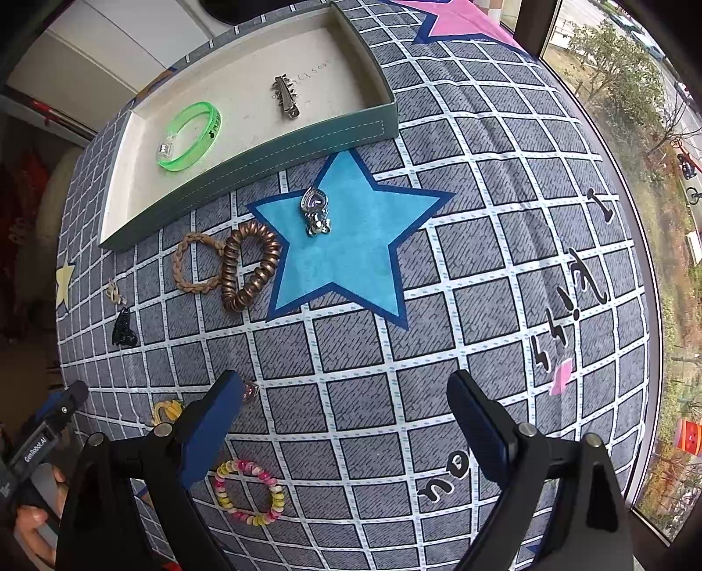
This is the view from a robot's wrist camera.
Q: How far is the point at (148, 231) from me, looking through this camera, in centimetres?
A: approximately 20.0cm
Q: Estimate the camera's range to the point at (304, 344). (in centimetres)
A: approximately 16.9cm
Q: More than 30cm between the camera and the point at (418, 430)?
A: no
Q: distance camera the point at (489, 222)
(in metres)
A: approximately 0.148m
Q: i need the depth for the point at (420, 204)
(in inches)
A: approximately 6.2in
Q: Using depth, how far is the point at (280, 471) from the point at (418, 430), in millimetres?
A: approximately 105mm
